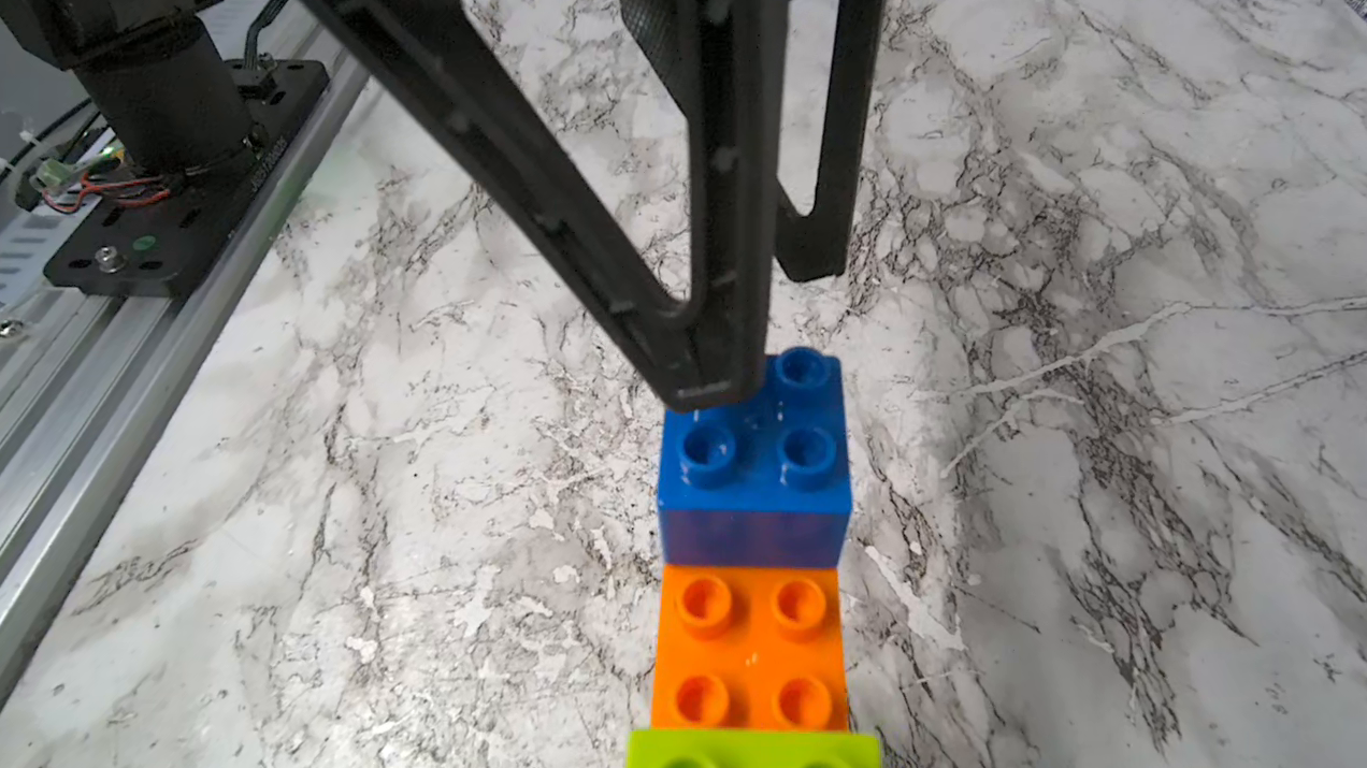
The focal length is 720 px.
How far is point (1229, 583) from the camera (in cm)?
27.4
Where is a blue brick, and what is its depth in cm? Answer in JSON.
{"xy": [757, 497], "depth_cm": 11.1}
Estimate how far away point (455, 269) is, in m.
0.369
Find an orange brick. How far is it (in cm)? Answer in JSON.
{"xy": [750, 663], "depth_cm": 11.2}
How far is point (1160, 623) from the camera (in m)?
0.264
